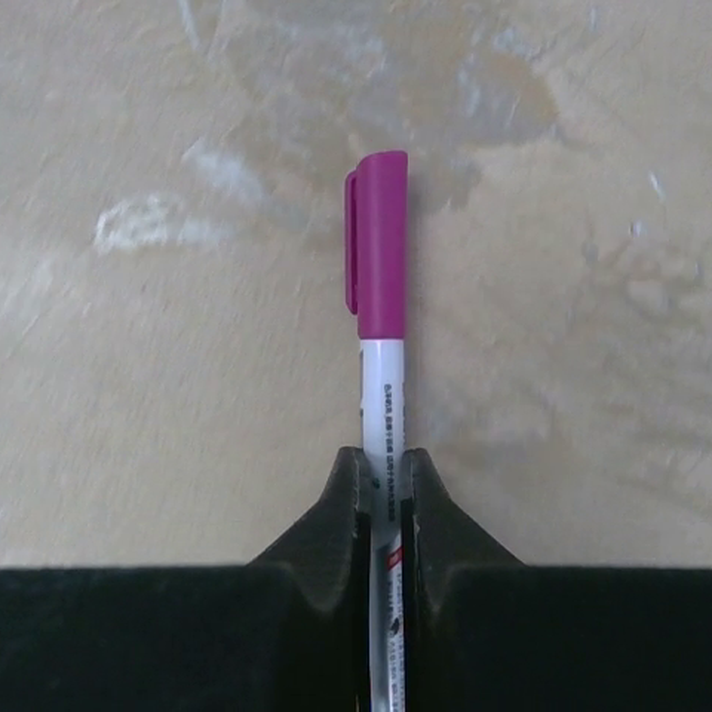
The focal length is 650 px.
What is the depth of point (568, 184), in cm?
16.2
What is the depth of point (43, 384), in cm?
14.8
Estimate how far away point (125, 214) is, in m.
0.149
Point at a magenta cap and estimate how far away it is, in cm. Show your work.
Position in the image: (377, 178)
Endpoints: (376, 153), (376, 338)
Span in pixels = 338 - 153 = 185 px
Actual span ~ 4.0 cm
Depth = focal length * actual span / span in pixels = 650 * 4.0 / 185 = 14.1 cm
